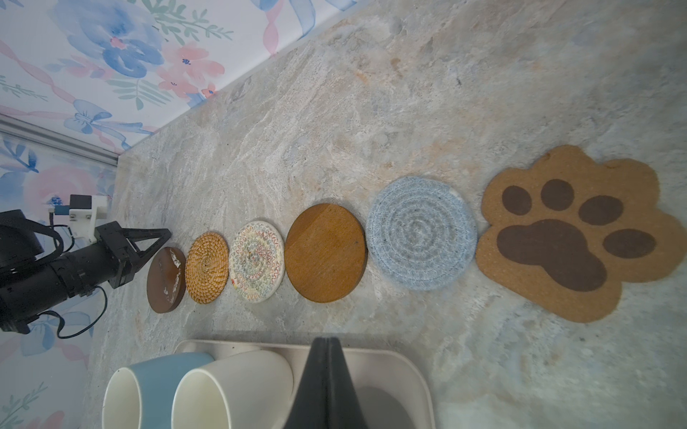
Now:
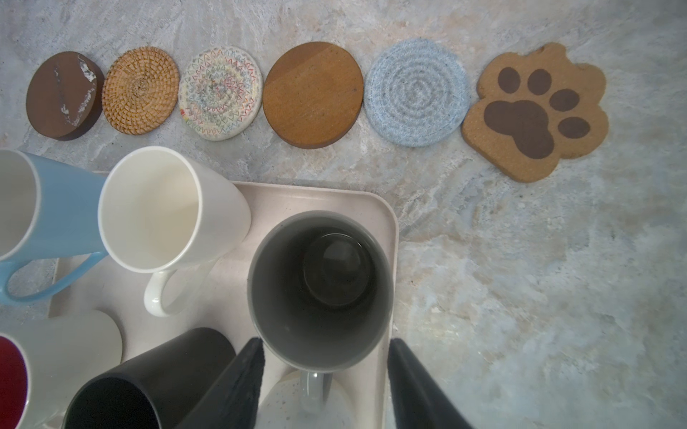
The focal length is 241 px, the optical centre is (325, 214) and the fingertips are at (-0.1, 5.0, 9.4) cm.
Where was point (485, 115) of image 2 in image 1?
[498, 246]
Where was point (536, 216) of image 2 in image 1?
[616, 367]
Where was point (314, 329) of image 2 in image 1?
out of view
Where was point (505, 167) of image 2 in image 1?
[544, 306]
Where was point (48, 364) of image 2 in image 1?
out of view
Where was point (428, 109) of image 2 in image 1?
[432, 248]
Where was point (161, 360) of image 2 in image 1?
out of view
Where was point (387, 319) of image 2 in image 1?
out of view
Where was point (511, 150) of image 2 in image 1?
[546, 283]
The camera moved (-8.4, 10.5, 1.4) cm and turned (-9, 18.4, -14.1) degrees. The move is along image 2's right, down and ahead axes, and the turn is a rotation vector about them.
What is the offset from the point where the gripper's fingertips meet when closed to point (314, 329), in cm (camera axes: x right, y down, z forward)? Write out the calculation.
In image 1: out of view, so can't triangulate
Depth: about 17.5 cm
Right of the camera: about -0.8 cm
Down from the camera: about 7.8 cm
From the fingertips = (right, down, depth) - fingertips = (-0.8, 7.8, 17.5) - (-0.1, 5.0, 9.4) = (-0.7, 2.8, 8.1) cm
Between the fingers? no
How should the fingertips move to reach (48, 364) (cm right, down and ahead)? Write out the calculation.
In image 1: out of view, so can't triangulate
Depth: about 20.2 cm
Right of the camera: about -23.3 cm
Down from the camera: about 11.9 cm
From the fingertips = (right, down, depth) - fingertips = (-23.3, 11.9, 20.2) - (-0.1, 5.0, 9.4) = (-23.2, 6.9, 10.8) cm
Between the fingers? no
